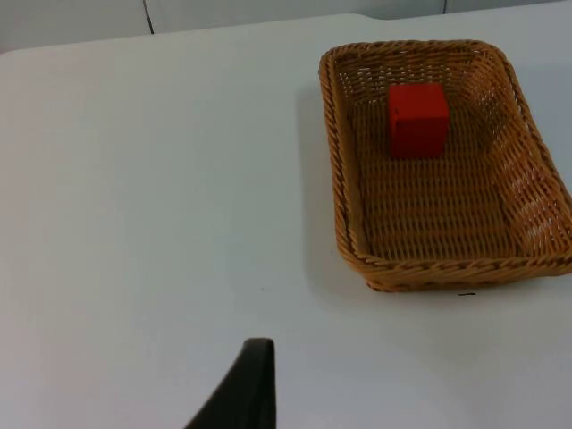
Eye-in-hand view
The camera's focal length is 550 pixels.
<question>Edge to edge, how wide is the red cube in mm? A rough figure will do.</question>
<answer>54 mm</answer>
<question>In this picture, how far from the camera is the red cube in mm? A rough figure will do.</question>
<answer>505 mm</answer>
